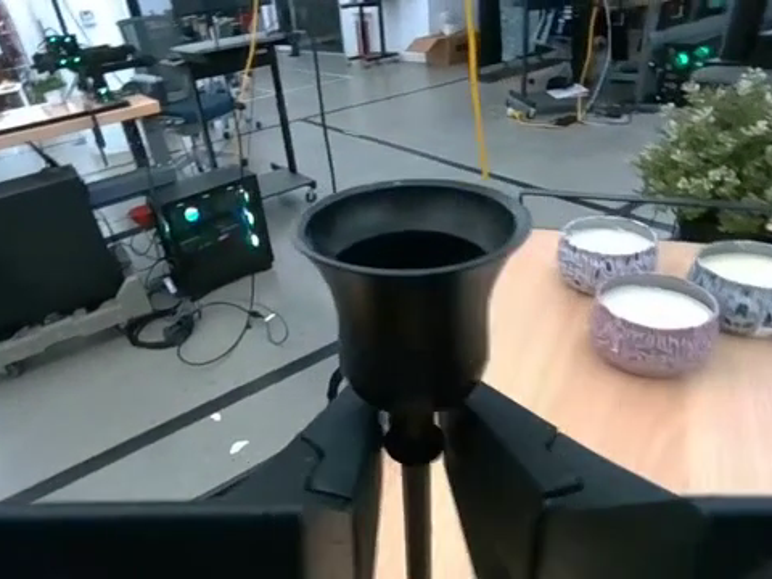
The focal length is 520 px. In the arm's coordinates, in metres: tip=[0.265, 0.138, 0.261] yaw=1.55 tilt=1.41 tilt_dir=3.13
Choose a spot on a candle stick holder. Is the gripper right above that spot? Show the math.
Candle stick holder: pixel (406, 282)
Going straight down, the gripper lands at: (404, 385)
Gap right in the picture ≈ -0.002 m
Gap up in the picture ≈ -0.022 m (as if seen from straight overhead; perspective puts the point's pixel above the landing spot)
Picture right, in the arm's axes = (cos(yaw), sin(yaw)) = (cos(1.55), sin(1.55)) = (0.021, 1.000)
Picture up, in the arm's axes = (-sin(yaw), cos(yaw)) = (-1.000, 0.021)
Move = gap right * picture right + gap up * picture up = -0.002 * (0.021, 1.000) + (-0.022) * (-1.000, 0.021) = (0.022, -0.002) m
Goal = tip + move = (0.265, 0.138) + (0.022, -0.002) = (0.287, 0.136) m
Distance to move = sqrt(0.022^2 + (-0.002)^2) = 0.022 m
Lined up (within 0.02 m)? 0.022 >= 0.02, so no
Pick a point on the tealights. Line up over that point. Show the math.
Tealights: pixel (660, 319)
Going straight down, the gripper lands at: (404, 385)
Gap right in the picture ≈ 0.143 m
Gap up in the picture ≈ 0.144 m
Picture right, in the arm's axes = (cos(yaw), sin(yaw)) = (cos(1.55), sin(1.55)) = (0.021, 1.000)
Picture up, in the arm's axes = (-sin(yaw), cos(yaw)) = (-1.000, 0.021)
Move = gap right * picture right + gap up * picture up = 0.143 * (0.021, 1.000) + 0.144 * (-1.000, 0.021) = (-0.141, 0.146) m
Goal = tip + move = (0.265, 0.138) + (-0.141, 0.146) = (0.124, 0.284) m
Distance to move = sqrt((-0.141)^2 + 0.146^2) = 0.203 m
Lined up before the move (within 0.02 m)? 0.203 >= 0.02, so no
